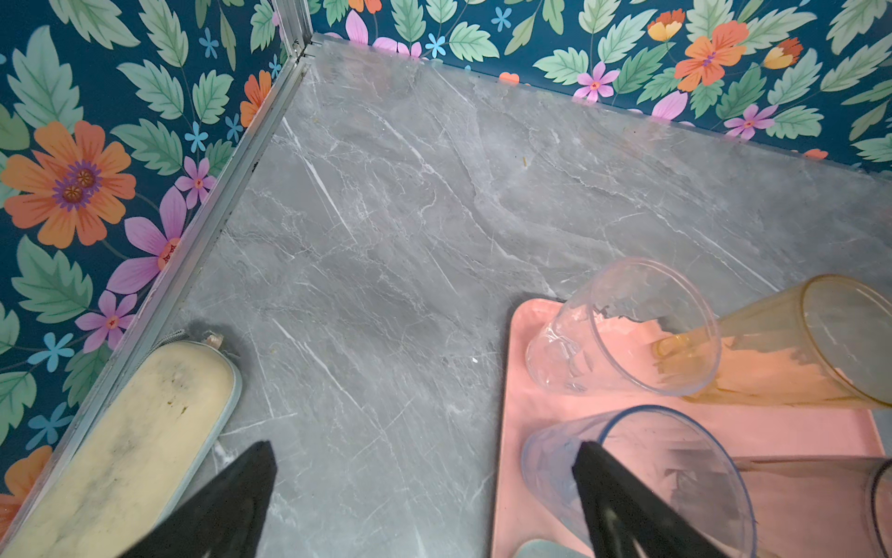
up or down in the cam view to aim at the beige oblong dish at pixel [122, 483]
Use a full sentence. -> In the gripper's camera frame, the direction toward the beige oblong dish at pixel [122, 483] is down.
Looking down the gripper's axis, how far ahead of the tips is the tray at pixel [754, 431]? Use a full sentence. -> The axial distance from the jaws to the tray at pixel [754, 431] is 0.154 m.
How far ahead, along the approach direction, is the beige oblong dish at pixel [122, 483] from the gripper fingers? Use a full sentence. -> For the fingertips to be even with the beige oblong dish at pixel [122, 483], the arm must advance 0.071 m.
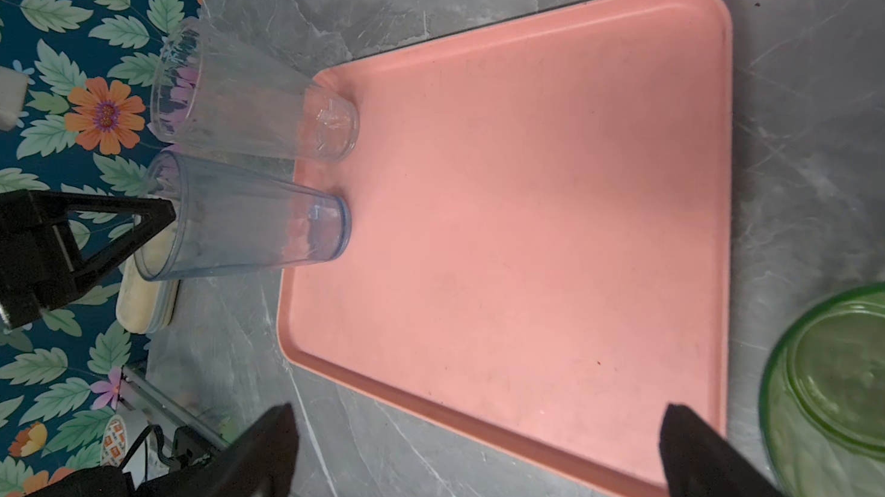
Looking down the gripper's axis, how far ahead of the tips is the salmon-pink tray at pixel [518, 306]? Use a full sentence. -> The axial distance from the jaws to the salmon-pink tray is 0.152 m.
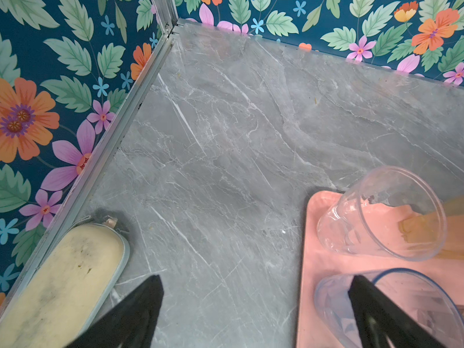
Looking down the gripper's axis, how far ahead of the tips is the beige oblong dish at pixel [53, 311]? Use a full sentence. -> The axial distance from the jaws to the beige oblong dish at pixel [53, 311] is 0.059 m.
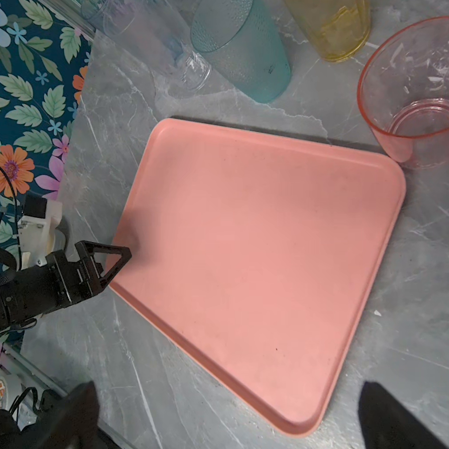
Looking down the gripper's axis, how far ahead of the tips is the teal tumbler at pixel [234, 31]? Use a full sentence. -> The axial distance from the jaws to the teal tumbler at pixel [234, 31] is 0.262 m.
